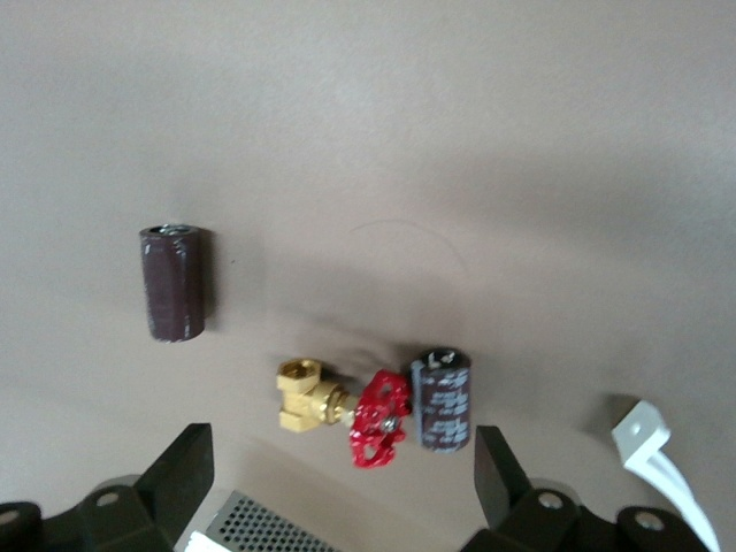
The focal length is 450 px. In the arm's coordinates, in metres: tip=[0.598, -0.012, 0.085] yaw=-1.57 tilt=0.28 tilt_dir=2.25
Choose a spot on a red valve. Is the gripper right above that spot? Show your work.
Red valve: pixel (382, 407)
Where the gripper would land: (388, 350)
Error right in the picture ~ 0.004 m
Error up in the picture ~ -0.013 m
Picture right, in the arm's axes = (cos(yaw), sin(yaw)) = (cos(-1.57), sin(-1.57)) = (0.001, -1.000)
Picture up, in the arm's axes = (-sin(yaw), cos(yaw)) = (1.000, 0.001)
Move = error right * picture right + error up * picture up = 0.004 * (0.001, -1.000) + (-0.013) * (1.000, 0.001) = (-0.013, -0.004) m
Target = tip + move = (0.598, -0.012) + (-0.013, -0.004) = (0.585, -0.016) m
Distance to move = sqrt((-0.013)**2 + (-0.004)**2) = 0.014 m
Lined up (within 0.02 m)? 0.014 < 0.02, so yes
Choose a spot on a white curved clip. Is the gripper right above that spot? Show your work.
White curved clip: pixel (639, 434)
Where the gripper would land: (388, 350)
Error right in the picture ~ 0.125 m
Error up in the picture ~ -0.024 m
Picture right, in the arm's axes = (cos(yaw), sin(yaw)) = (cos(-1.57), sin(-1.57)) = (0.001, -1.000)
Picture up, in the arm's axes = (-sin(yaw), cos(yaw)) = (1.000, 0.001)
Move = error right * picture right + error up * picture up = 0.125 * (0.001, -1.000) + (-0.024) * (1.000, 0.001) = (-0.024, -0.125) m
Target = tip + move = (0.598, -0.012) + (-0.024, -0.125) = (0.574, -0.137) m
Distance to move = sqrt((-0.024)**2 + (-0.125)**2) = 0.127 m
Lined up (within 0.02 m)? 0.127 >= 0.02, so no
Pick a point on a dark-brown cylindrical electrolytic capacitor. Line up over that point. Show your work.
Dark-brown cylindrical electrolytic capacitor: pixel (169, 246)
Where the gripper would land: (388, 350)
Error right in the picture ~ -0.114 m
Error up in the picture ~ 0.061 m
Picture right, in the arm's axes = (cos(yaw), sin(yaw)) = (cos(-1.57), sin(-1.57)) = (0.001, -1.000)
Picture up, in the arm's axes = (-sin(yaw), cos(yaw)) = (1.000, 0.001)
Move = error right * picture right + error up * picture up = -0.114 * (0.001, -1.000) + 0.061 * (1.000, 0.001) = (0.061, 0.114) m
Target = tip + move = (0.598, -0.012) + (0.061, 0.114) = (0.659, 0.102) m
Distance to move = sqrt(0.061**2 + 0.114**2) = 0.129 m
Lined up to begin with (within 0.02 m)? 0.129 >= 0.02, so no
